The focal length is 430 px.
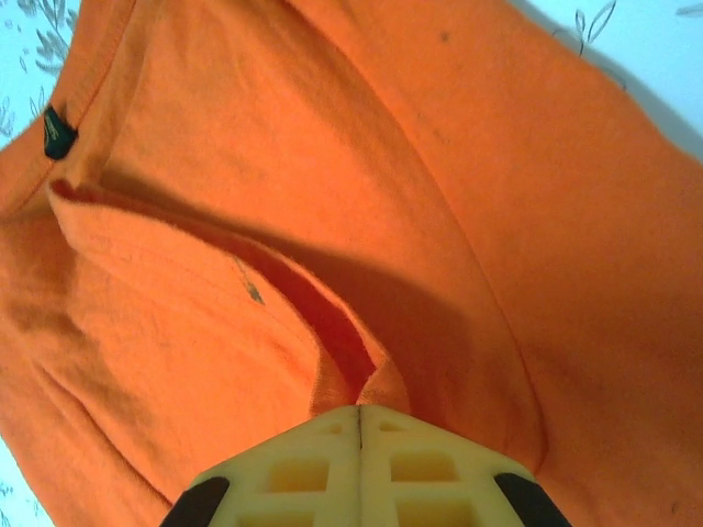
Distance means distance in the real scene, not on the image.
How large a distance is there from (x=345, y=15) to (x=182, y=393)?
0.138m

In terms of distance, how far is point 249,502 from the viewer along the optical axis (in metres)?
0.058

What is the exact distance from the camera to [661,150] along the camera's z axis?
9.9 cm

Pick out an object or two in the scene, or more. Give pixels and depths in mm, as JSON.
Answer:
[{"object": "orange shirt", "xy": [494, 220], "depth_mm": 114}]

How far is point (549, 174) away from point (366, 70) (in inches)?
2.43

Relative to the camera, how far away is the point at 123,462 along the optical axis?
160 millimetres

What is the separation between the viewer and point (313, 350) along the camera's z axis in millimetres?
121

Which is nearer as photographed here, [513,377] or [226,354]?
[513,377]

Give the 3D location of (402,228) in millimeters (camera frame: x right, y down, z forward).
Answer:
(13, -10, 120)

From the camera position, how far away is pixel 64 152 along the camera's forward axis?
0.181m

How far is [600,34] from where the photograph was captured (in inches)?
4.25

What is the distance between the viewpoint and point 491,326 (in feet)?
0.371

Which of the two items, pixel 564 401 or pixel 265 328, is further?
pixel 265 328

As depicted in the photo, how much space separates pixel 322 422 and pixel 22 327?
15.2cm

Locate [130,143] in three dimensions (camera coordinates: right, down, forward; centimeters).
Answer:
(-8.7, -4.6, 16.4)

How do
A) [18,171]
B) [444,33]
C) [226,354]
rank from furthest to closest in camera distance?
[18,171], [226,354], [444,33]

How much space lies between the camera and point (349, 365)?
0.120m

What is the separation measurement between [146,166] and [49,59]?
9.0 centimetres
